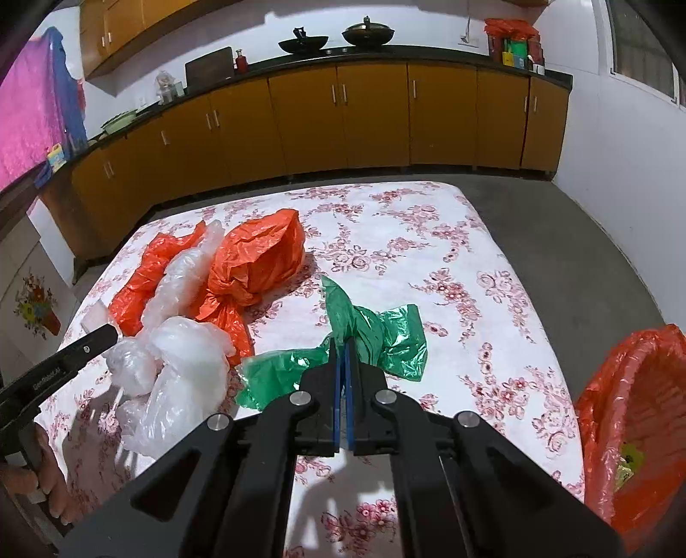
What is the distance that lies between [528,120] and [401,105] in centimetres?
85.0

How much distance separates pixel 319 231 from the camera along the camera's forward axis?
280 millimetres

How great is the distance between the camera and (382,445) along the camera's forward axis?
63 millimetres

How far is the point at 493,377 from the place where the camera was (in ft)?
0.47

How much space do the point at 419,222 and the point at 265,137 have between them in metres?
1.41

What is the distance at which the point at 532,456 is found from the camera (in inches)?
3.91

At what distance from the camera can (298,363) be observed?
0.455 feet

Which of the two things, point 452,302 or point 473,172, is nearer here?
point 452,302

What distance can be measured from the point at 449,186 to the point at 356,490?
1.186 feet

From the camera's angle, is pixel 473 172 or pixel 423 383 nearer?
pixel 423 383

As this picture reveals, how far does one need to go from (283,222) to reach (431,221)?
16.0 cm

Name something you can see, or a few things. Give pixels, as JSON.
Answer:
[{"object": "orange-lined bin", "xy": [635, 412]}]

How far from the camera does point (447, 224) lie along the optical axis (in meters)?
0.27

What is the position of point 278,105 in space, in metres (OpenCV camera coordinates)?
(-0.353, -0.956, 1.202)

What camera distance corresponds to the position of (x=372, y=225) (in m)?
0.28

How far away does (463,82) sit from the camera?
1047 mm

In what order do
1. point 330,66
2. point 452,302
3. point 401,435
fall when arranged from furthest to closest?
1. point 330,66
2. point 452,302
3. point 401,435

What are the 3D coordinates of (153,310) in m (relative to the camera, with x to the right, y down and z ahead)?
(-0.157, 0.026, 0.178)
